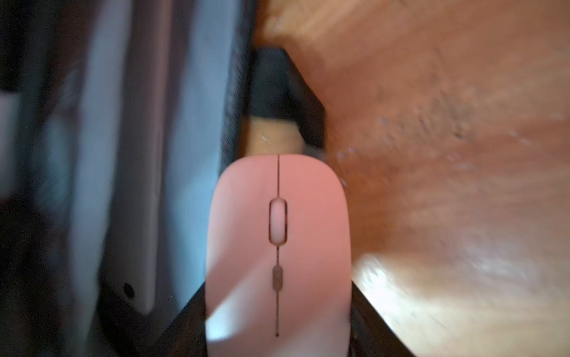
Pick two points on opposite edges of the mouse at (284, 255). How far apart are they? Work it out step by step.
Actual span: about 4.9 cm
Opposite edges: (206, 255), (350, 255)
Span in pixels = 350 - 206 = 144 px
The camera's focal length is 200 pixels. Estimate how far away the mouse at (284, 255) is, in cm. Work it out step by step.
Depth = focal length * actual span / span in pixels = 200 * 4.9 / 144 = 6.8 cm
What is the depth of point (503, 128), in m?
0.08
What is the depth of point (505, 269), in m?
0.09
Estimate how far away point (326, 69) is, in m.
0.11
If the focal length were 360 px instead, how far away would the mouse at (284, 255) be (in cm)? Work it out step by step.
Depth = focal length * actual span / span in pixels = 360 * 4.9 / 144 = 12.3 cm
